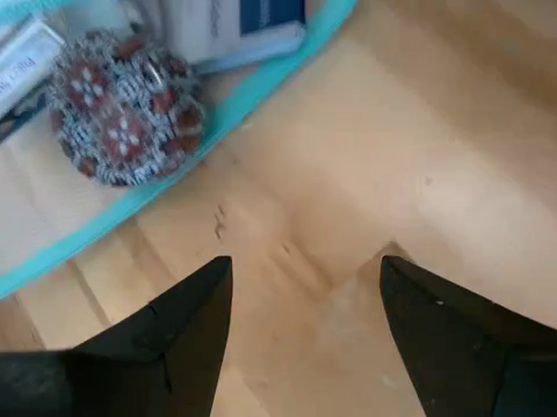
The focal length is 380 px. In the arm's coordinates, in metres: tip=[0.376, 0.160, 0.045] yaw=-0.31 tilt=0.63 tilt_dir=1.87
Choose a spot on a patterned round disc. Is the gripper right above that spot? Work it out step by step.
Patterned round disc: at (128, 108)
Going straight down, the gripper lands at: (347, 271)
Offset right in the image ~ -0.075 m
Offset up in the image ~ 0.063 m
Image right, in the arm's axes = (cos(yaw), sin(yaw)) = (cos(-0.31), sin(-0.31)) = (0.952, -0.305)
Image up, in the arm's axes = (-sin(yaw), cos(yaw)) = (0.305, 0.952)
Move = offset right * image right + offset up * image up = -0.075 * (0.952, -0.305) + 0.063 * (0.305, 0.952) = (-0.052, 0.083) m
Target = tip + move = (0.376, 0.160) + (-0.052, 0.083) = (0.324, 0.243) m
Distance to move = sqrt((-0.052)**2 + 0.083**2) = 0.098 m
Lined up (within 0.02 m)? 0.098 >= 0.02, so no
